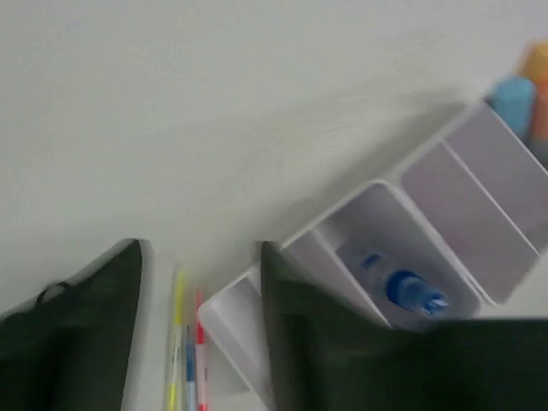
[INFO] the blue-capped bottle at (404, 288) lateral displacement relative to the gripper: 4.6 in to the right
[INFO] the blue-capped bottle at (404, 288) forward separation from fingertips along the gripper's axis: 2.0 in
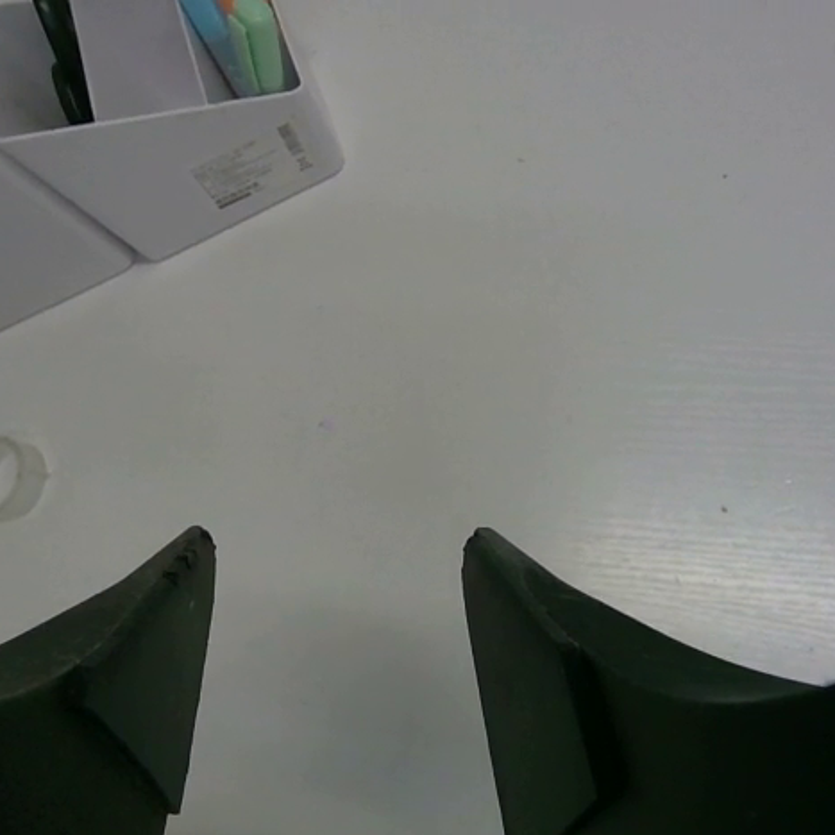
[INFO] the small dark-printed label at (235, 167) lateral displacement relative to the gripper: 2.3 in to the left
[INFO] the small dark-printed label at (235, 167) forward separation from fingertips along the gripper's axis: 11.6 in
